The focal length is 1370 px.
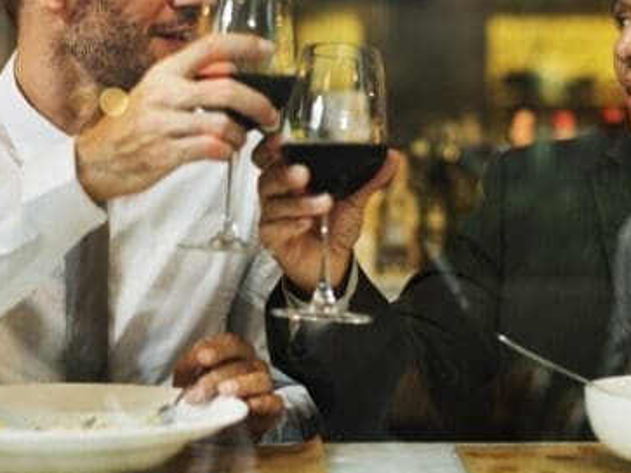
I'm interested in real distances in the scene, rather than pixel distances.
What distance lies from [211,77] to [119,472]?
0.41m

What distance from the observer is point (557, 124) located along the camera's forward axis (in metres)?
1.96

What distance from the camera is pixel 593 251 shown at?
2011 mm

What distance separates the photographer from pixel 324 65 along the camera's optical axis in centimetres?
144

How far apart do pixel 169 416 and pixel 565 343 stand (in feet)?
2.46

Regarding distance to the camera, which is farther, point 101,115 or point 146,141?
point 101,115

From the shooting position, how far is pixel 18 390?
1.55 metres

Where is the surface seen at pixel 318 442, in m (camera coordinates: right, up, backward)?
(0.00, -0.23, -1.55)

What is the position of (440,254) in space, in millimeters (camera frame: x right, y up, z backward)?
(183, -27, -1992)

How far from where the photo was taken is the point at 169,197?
1.90 meters

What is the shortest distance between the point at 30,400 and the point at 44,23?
1.94 ft

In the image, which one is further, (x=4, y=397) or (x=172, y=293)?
(x=172, y=293)

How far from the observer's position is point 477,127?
6.39 ft

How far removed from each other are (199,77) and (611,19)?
2.48 ft

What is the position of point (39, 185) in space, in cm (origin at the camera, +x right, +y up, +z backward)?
(-29, 5, -145)

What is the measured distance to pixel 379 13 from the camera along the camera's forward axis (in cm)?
193

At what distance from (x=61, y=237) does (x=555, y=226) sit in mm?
821

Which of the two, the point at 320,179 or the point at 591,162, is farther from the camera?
the point at 591,162

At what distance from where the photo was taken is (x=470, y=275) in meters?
2.01

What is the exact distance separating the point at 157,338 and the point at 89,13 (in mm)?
453

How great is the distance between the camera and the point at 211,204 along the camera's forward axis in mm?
1923
